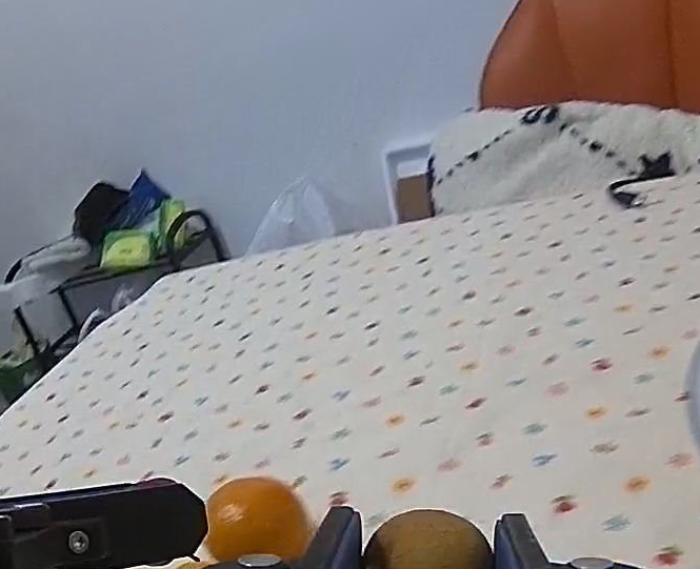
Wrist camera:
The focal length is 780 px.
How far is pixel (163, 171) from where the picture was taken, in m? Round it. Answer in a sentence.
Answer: Pixel (163, 171) appears at a camera distance of 2.04m.
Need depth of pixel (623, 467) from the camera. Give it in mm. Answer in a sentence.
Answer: In camera coordinates, pixel (623, 467) has a depth of 256mm.
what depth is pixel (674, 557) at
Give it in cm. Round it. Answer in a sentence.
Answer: Pixel (674, 557) appears at a camera distance of 21cm.
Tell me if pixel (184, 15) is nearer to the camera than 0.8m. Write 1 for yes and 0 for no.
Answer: 0
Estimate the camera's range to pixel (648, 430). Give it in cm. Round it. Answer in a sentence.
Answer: From the lens, pixel (648, 430) is about 27cm away.
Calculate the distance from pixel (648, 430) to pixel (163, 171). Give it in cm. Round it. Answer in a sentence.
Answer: Between pixel (648, 430) and pixel (163, 171), the distance is 191cm.
